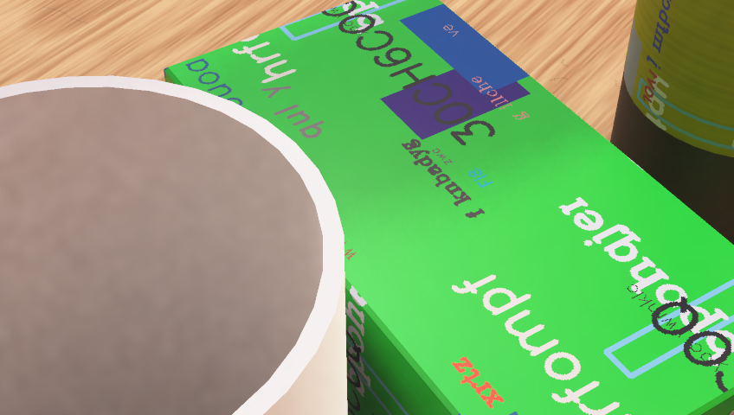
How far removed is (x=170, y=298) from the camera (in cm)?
22.6

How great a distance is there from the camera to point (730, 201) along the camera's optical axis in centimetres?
29.2

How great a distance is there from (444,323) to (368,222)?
0.090ft

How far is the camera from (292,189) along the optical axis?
181mm

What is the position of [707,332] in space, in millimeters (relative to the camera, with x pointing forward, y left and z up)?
(194, -57, -21)

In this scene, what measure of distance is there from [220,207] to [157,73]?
17.9 centimetres

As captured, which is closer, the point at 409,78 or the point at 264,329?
the point at 264,329

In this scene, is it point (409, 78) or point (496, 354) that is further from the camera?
point (409, 78)

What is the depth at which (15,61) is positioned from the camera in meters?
0.376

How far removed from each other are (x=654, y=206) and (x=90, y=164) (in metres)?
0.103

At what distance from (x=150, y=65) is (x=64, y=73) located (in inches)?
1.07

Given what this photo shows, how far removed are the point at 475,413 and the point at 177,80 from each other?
4.02 inches

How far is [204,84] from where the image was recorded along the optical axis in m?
0.242

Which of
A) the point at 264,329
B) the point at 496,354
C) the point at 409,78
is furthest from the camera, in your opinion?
the point at 409,78

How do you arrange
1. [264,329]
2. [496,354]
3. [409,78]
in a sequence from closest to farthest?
[496,354] → [264,329] → [409,78]

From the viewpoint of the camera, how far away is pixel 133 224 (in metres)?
0.213

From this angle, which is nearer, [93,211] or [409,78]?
[93,211]

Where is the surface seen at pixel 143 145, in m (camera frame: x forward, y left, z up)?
(0.199, 0.038, 0.011)

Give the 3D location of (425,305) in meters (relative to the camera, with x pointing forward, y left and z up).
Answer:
(0.198, -0.010, -0.017)

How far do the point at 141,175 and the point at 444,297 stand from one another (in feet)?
0.187

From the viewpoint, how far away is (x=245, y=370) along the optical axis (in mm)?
234

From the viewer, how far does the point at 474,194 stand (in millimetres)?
218

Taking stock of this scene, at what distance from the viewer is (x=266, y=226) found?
19.7 cm
